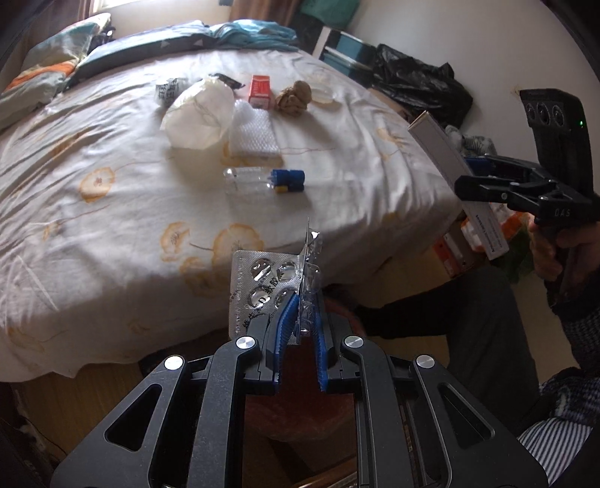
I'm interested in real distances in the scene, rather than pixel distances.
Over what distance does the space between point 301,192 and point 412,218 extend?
0.206 m

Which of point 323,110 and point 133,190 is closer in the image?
point 133,190

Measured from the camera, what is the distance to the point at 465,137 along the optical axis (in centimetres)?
82.7

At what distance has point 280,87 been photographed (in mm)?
482

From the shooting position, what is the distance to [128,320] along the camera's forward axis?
0.201 metres

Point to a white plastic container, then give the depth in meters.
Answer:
(199, 113), 0.261 meters

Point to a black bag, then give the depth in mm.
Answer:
[416, 83], 1018 mm

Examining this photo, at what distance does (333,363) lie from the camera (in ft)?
0.237

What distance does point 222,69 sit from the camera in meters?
0.496

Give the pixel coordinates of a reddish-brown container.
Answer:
(300, 413)

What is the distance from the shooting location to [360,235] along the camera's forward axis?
30.3cm

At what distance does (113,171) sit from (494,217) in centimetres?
44.3

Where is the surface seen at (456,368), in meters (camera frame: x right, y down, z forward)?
(0.267, 0.207, 0.280)

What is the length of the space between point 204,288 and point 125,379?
2.102 ft

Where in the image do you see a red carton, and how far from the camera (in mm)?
(260, 90), 384 mm

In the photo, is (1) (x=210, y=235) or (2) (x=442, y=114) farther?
(2) (x=442, y=114)

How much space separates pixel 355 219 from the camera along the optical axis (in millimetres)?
296

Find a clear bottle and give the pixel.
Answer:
(255, 180)

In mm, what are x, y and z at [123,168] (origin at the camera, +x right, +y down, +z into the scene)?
(-251, -110, 248)

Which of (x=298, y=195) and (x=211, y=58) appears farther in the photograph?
(x=211, y=58)

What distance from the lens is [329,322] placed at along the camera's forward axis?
0.301 ft

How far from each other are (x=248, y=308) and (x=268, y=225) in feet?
0.472
